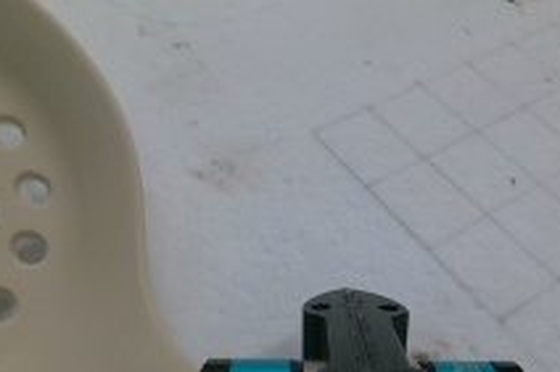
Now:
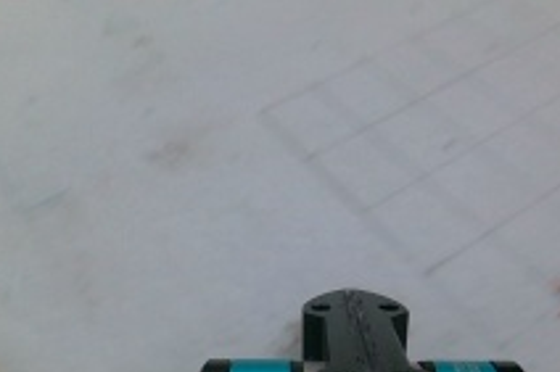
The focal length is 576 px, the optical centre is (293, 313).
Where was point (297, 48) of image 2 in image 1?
[347, 65]
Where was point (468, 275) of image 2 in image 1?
[542, 326]
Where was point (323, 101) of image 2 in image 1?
[379, 125]
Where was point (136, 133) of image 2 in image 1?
[178, 146]
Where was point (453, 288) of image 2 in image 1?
[527, 339]
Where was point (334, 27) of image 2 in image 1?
[384, 45]
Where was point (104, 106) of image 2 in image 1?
[142, 114]
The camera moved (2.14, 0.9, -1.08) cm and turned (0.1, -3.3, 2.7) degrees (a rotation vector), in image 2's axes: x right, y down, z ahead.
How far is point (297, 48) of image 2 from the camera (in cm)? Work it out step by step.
In image 1: (347, 65)
Lens distortion: small
Corrected for the turn = (347, 65) rotated by (-0.1, 3.3, -2.7) degrees = (369, 62)
Disparity in x = 369 - 297 = 72 px
Pixels from centre = 369 - 293 = 76 px
Depth = (focal length * move right - pixels from centre * move ahead) / disparity = (576 * 2.14 - 76 * (-1.08)) / 72 = (1232.64 - (-82.08)) / 72 = 1314.72 / 72 = 18.3 cm
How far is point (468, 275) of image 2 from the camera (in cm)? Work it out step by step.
In image 1: (542, 326)
Lens distortion: small
Corrected for the turn = (542, 326) rotated by (-0.1, 3.3, -2.7) degrees = (583, 315)
Disparity in x = 583 - 468 = 115 px
Pixels from centre = 583 - 293 = 290 px
Depth = (focal length * move right - pixels from centre * move ahead) / disparity = (576 * 2.14 - 290 * (-1.08)) / 115 = (1232.64 - (-313.2)) / 115 = 1545.84 / 115 = 13.4 cm
